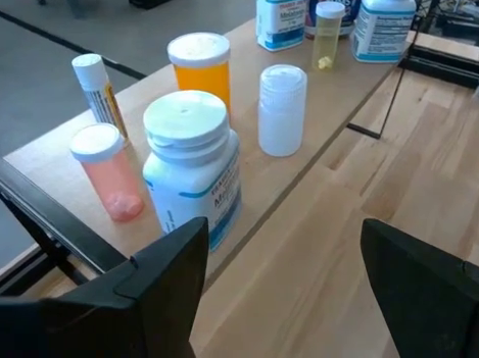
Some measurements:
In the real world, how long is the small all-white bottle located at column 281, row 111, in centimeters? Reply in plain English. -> The estimate for the length of the small all-white bottle located at column 281, row 111 is 6.7 cm.
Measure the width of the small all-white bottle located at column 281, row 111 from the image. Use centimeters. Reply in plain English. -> A grasp on the small all-white bottle located at column 281, row 111 requires a jaw opening of about 3.3 cm.
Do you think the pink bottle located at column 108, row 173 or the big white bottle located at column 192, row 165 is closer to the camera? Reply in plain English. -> In the comparison between the pink bottle located at column 108, row 173 and the big white bottle located at column 192, row 165, the closer to the camera is the big white bottle.
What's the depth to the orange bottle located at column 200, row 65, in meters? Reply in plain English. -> The z-distance from the camera to the orange bottle located at column 200, row 65 is 0.234 m.
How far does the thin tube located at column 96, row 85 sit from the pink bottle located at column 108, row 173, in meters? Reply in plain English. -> A straight line from the pink bottle located at column 108, row 173 to the thin tube located at column 96, row 85 would be 0.073 m long.
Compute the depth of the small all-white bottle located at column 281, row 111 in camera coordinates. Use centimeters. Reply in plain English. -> The small all-white bottle located at column 281, row 111 appears at a camera distance of 22.7 cm.
